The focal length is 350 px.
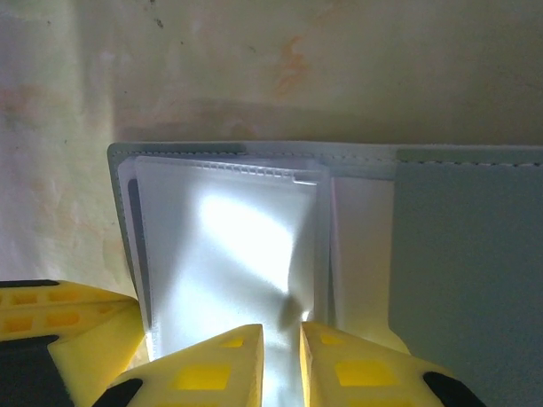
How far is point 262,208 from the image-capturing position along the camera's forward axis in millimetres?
87

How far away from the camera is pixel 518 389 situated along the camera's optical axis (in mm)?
68

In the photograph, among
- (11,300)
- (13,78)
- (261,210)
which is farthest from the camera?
(13,78)

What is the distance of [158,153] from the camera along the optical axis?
4.70 inches

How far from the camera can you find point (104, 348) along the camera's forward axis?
0.390 ft

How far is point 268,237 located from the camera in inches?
3.47

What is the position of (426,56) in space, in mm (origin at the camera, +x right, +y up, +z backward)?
(31, 30, -69)

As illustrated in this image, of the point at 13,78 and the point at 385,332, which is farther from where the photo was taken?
the point at 13,78

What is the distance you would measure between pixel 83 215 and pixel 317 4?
13.7cm

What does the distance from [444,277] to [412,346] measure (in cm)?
1.8

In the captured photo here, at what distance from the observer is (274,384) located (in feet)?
0.323

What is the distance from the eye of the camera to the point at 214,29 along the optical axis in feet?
0.315

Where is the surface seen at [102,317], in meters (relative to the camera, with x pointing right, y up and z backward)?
(-0.061, -0.041, -0.124)

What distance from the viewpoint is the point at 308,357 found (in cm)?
7.4

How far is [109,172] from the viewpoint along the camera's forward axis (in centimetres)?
14.0

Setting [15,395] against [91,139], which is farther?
[91,139]

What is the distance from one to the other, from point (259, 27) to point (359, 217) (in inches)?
2.14

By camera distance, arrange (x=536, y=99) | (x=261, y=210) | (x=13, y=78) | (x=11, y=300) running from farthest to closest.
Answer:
1. (x=13, y=78)
2. (x=11, y=300)
3. (x=261, y=210)
4. (x=536, y=99)

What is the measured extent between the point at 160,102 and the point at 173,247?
0.158 feet

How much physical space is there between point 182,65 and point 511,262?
9.9 centimetres

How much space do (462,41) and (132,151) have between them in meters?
0.108

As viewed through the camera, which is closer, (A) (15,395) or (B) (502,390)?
(B) (502,390)

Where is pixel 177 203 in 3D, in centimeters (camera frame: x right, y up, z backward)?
(-2.8, 0.0, -10.2)
